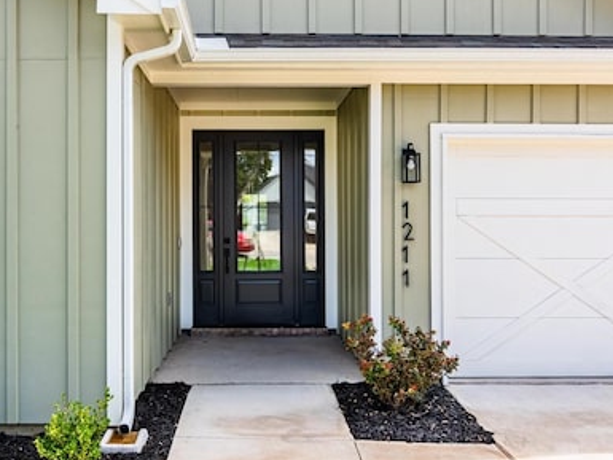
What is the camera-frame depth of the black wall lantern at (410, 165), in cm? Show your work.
Edge pixels: (411, 142), (410, 183)
Actual size parallel to the image plane ≈ 36.3 cm
Size in the image = √((411 - 410)² + (183 - 142)²) = 41 px
Focal length ≈ 630 px
Depth = focal length · actual size / size in the image = 630 · 36.3 / 41 = 557.8 cm
